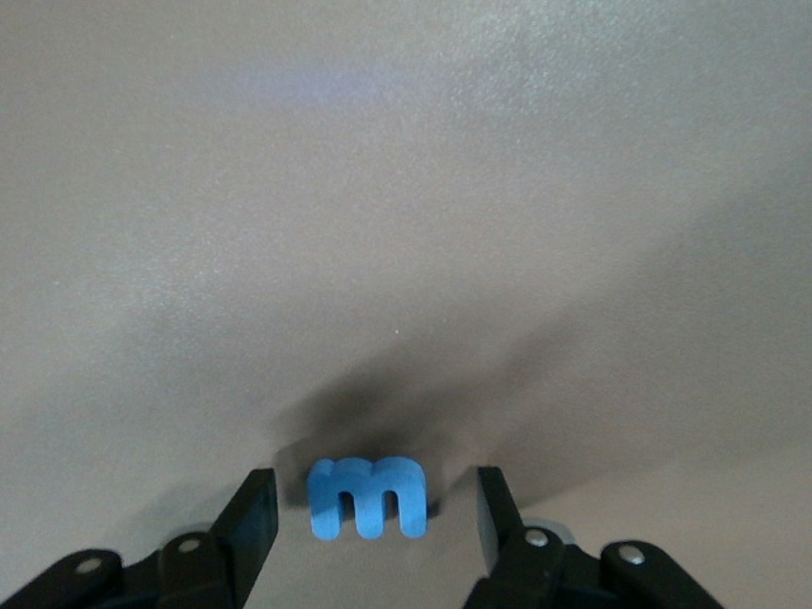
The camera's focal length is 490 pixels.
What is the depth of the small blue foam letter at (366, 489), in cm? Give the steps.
True size ≈ 2.4 cm
Edge pixels: (366, 459), (368, 537)
Apparent size = √((368 - 366)² + (537 - 459)²) = 78 px
Depth = focal length · true size / apparent size = 490 · 2.4 / 78 = 15.1 cm
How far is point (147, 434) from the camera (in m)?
0.16
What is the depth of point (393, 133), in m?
0.14
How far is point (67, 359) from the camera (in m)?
0.15
